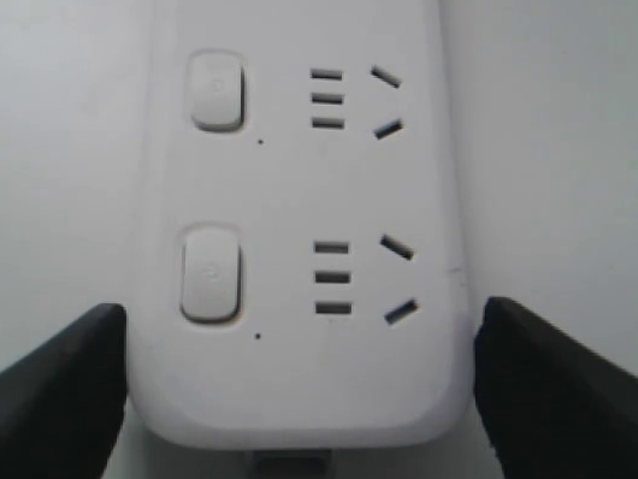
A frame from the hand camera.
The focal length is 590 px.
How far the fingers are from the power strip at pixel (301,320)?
approx. 10 mm
